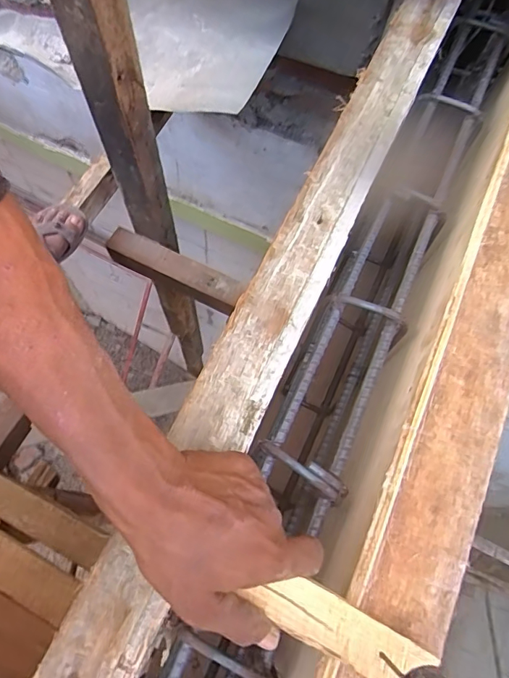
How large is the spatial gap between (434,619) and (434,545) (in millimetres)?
43

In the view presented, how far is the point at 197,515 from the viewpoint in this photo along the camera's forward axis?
0.273 meters

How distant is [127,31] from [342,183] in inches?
11.46

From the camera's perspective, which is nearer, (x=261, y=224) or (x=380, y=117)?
(x=380, y=117)

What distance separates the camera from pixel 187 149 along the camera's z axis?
3.525ft

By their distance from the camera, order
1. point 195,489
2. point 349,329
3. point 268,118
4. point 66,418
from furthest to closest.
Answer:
point 268,118 → point 349,329 → point 195,489 → point 66,418

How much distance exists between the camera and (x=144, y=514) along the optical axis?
10.23 inches

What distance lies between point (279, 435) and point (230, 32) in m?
0.589

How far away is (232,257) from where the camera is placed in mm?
1568

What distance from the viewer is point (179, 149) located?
1.091 meters

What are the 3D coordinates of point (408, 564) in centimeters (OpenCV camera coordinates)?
(10.1, 15.0, 32.5)

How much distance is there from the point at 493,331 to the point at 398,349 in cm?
10.0

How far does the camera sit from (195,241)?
157.0cm

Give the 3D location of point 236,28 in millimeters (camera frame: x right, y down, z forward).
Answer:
(-27, -460, 634)

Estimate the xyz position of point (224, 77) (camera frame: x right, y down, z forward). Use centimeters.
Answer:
(-4.3, -37.6, 61.7)

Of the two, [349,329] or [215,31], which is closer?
[215,31]

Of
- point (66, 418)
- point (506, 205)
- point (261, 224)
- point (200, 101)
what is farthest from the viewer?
point (261, 224)

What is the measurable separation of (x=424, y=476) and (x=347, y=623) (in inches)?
4.36

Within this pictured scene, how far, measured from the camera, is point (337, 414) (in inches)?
22.18

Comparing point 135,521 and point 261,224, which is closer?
point 135,521

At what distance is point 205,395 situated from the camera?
35.0cm

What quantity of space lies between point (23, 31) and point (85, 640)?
0.874m

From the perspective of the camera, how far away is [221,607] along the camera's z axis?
0.272 m
